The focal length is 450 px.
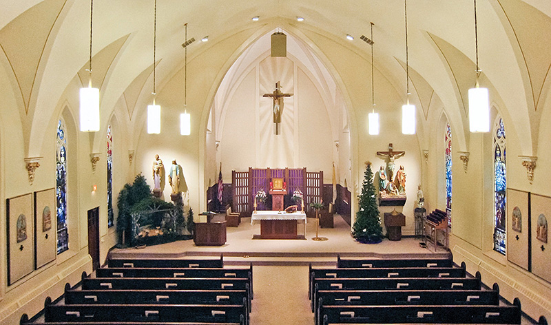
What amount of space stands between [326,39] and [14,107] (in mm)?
9592

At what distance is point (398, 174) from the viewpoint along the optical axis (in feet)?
48.4

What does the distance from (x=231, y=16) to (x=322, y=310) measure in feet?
30.0

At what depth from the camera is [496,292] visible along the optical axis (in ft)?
23.7

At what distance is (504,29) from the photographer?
763cm

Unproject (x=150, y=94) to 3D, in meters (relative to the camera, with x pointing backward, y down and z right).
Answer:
(-14.83, -2.24, -4.12)

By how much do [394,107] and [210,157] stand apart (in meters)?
7.64

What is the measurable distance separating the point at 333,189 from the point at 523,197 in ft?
35.5

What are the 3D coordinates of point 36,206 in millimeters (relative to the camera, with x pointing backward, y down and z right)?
(-9148, 890, -4858)

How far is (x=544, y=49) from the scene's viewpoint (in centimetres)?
757

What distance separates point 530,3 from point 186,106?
425 inches

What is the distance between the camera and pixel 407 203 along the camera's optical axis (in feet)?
49.3

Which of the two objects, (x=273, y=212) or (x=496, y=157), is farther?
(x=273, y=212)

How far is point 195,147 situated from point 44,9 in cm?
808

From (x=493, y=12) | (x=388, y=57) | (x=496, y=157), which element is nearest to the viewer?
(x=493, y=12)

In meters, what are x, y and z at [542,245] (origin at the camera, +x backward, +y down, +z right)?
(-8.39, 1.55, 4.98)

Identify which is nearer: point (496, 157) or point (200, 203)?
point (496, 157)

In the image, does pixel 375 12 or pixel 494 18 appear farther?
pixel 375 12

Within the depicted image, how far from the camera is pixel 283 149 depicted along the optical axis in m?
20.6

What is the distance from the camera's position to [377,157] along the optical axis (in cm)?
1495

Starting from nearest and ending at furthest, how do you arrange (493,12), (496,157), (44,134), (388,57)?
(493,12) < (44,134) < (496,157) < (388,57)

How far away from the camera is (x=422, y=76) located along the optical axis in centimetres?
1238

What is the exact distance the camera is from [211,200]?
18.2m
